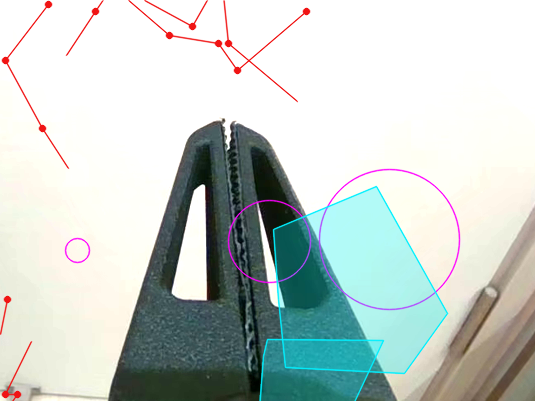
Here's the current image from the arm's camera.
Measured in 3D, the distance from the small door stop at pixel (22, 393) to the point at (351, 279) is 0.523 m.
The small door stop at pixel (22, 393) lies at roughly 0.779 m from the camera.
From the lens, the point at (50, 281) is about 0.643 m away.
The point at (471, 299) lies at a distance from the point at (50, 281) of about 0.518 m.
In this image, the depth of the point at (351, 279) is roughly 0.673 m.
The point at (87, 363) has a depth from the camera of 0.764 m.
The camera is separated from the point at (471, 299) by 0.707 m.
